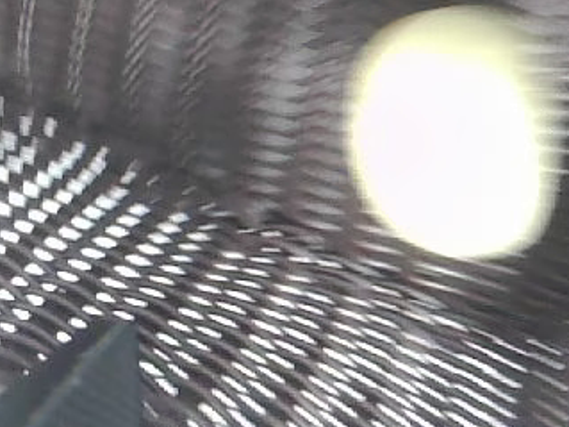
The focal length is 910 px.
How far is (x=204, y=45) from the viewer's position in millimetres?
280

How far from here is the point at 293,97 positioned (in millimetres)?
268

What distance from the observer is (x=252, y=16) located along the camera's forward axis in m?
0.272

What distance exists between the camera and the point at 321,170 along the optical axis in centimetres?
27.4

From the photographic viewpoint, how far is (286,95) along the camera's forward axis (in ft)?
0.885

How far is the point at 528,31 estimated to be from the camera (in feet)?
0.816

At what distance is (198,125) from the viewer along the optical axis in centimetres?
29.1

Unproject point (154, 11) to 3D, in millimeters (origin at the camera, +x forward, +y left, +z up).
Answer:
(284, 40, 62)

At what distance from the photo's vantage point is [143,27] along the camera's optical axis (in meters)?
0.288

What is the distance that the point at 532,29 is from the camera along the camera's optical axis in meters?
0.248

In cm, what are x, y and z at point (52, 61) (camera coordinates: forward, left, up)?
(30.5, 7.5, 5.0)
